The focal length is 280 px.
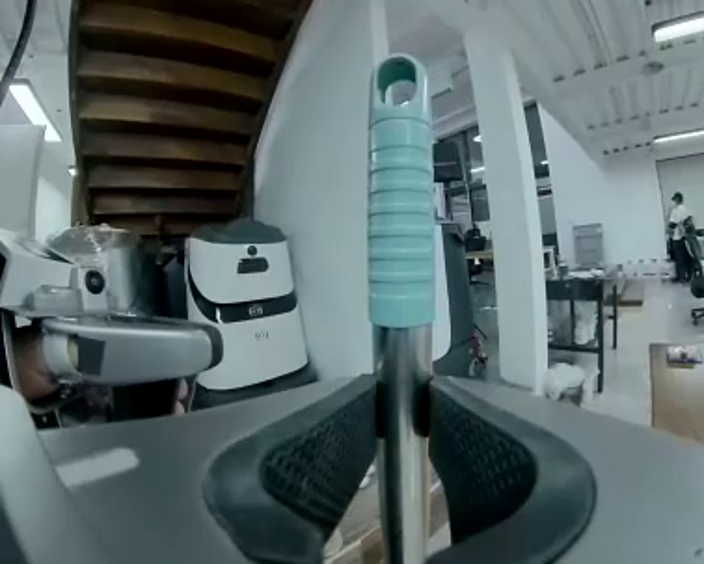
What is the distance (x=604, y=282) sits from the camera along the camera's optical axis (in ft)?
4.695

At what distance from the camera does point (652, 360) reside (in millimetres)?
599

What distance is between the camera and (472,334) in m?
1.683

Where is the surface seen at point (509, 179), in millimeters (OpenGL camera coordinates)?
(886, 570, -1351)

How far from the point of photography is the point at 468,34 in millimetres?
1324

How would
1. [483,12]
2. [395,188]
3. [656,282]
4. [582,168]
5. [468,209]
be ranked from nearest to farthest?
[395,188] → [483,12] → [656,282] → [582,168] → [468,209]

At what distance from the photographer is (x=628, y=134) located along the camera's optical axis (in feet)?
8.618

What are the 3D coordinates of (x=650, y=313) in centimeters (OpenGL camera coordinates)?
(386.0, -61.4, -247.2)

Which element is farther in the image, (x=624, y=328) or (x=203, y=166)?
(x=624, y=328)

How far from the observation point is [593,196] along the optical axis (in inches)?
177.32

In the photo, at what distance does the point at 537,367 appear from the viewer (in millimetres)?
1410

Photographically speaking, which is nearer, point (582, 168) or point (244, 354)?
point (244, 354)

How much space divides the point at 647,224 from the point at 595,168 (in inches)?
65.98

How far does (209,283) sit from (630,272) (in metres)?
6.862

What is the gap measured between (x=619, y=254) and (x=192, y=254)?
695.2 cm

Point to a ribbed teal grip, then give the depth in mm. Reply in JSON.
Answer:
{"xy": [401, 222], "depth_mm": 93}

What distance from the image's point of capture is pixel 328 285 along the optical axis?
57.23 inches

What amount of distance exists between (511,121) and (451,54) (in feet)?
17.781
